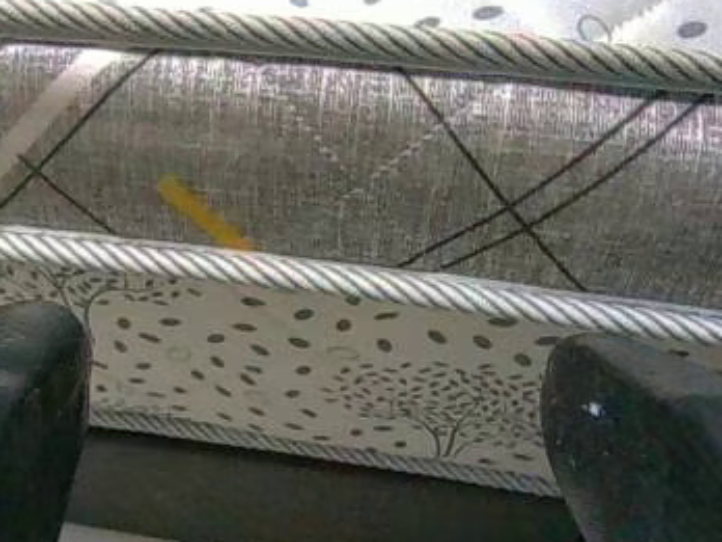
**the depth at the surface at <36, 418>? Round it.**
Roughly 7 centimeters.

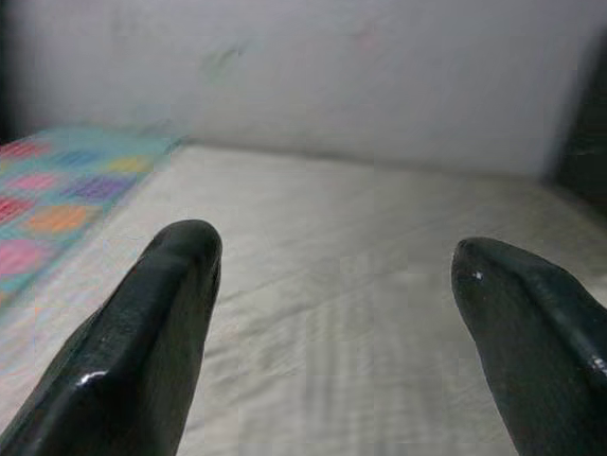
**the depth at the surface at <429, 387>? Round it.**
Roughly 59 centimeters.

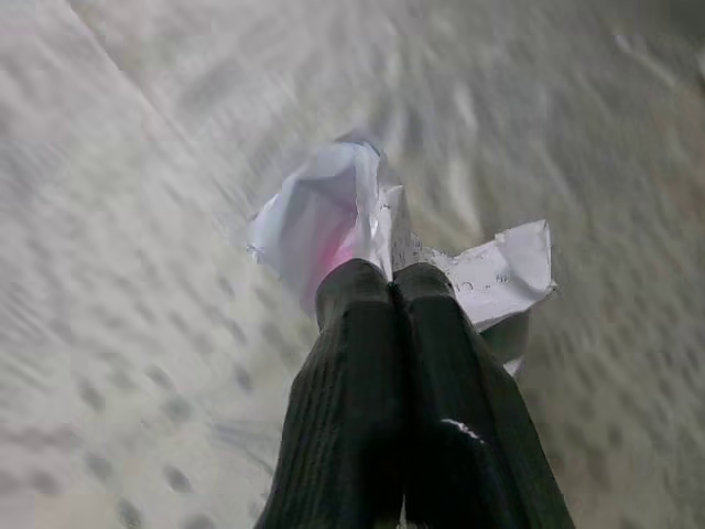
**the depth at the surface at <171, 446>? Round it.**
Roughly 15 centimeters.

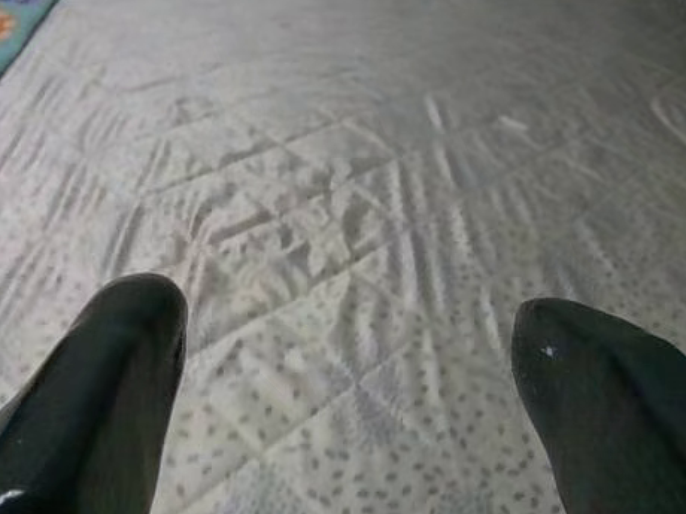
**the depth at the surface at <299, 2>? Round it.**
Roughly 99 centimeters.

